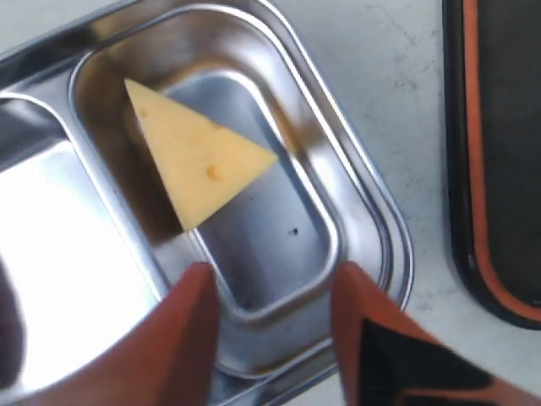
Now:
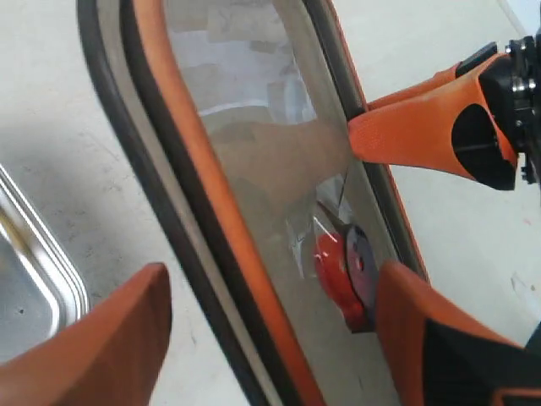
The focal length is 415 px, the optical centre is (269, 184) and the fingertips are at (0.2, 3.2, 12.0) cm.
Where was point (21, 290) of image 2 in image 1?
[292, 203]
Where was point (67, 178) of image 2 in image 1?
[349, 67]
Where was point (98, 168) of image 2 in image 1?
[388, 56]
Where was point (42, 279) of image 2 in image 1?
[317, 193]
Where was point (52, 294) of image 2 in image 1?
[328, 215]
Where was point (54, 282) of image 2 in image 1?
[331, 201]
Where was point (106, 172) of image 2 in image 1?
[398, 62]
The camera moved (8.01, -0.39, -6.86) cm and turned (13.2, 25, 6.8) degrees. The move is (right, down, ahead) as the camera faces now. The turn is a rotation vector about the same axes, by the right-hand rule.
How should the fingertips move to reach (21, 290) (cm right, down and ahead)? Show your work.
Match in image 1: (292, 203)
Lens distortion: small
Without the rotation = (292, 203) rotated by (-13.2, -25, -6.8) degrees = (108, 317)
Parallax in x = 108 - 21 = 87 px
Pixels from centre = 108 - 269 = -161 px
Depth = (focal length * move right - pixels from centre * move ahead) / parallax = (415 * 8.01 - (-161) * (-6.86)) / 87 = (3324.15 - 1104.46) / 87 = 2219.69 / 87 = 25.5 cm
Right of the camera: about -15.0 cm
Down from the camera: about 6.5 cm
From the fingertips = (right, down, depth) - fingertips = (-15.0, 6.5, 25.5) - (0.2, 3.2, 12.0) = (-15.2, 3.3, 13.5) cm
If I closed now, would that point be between the fingertips? no
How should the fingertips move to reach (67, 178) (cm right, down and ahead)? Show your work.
Match in image 1: (349, 67)
Lens distortion: small
Without the rotation = (349, 67) rotated by (-13.2, -25, -6.8) degrees = (156, 168)
Parallax in x = 156 - 67 = 89 px
Pixels from centre = 156 - 269 = -113 px
Depth = (focal length * move right - pixels from centre * move ahead) / parallax = (415 * 8.01 - (-113) * (-6.86)) / 89 = (3324.15 - 775.18) / 89 = 2548.97 / 89 = 28.6 cm
Right of the camera: about -13.7 cm
Down from the camera: about -0.4 cm
From the fingertips = (right, down, depth) - fingertips = (-13.7, -0.4, 28.6) - (0.2, 3.2, 12.0) = (-13.9, -3.6, 16.6) cm
If I closed now, would that point be between the fingertips? no
